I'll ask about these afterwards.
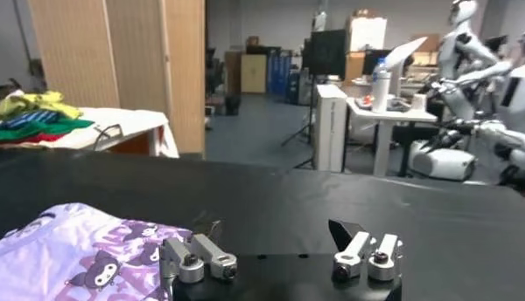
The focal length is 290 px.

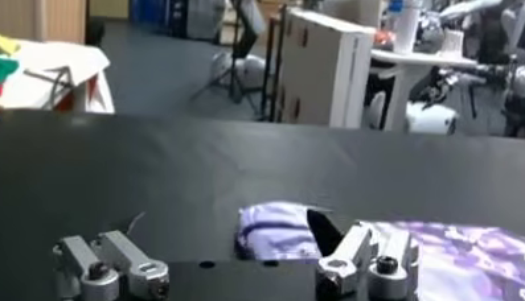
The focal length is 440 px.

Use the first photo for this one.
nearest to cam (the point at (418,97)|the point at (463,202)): the point at (463,202)
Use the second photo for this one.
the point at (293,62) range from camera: 1.90 meters
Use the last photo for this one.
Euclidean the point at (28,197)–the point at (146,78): 3.54 meters
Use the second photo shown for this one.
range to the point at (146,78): 3.82 meters
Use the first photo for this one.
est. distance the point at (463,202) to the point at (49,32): 2.77 meters
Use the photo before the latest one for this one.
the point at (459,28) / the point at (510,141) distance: 1.57 meters
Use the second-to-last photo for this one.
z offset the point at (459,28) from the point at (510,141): 1.10 meters
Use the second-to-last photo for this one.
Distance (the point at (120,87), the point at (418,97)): 2.26 meters
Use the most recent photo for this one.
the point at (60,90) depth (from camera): 0.85 meters
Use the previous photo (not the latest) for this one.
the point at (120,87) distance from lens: 2.46 meters
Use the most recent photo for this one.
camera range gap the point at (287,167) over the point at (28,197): 0.16 meters
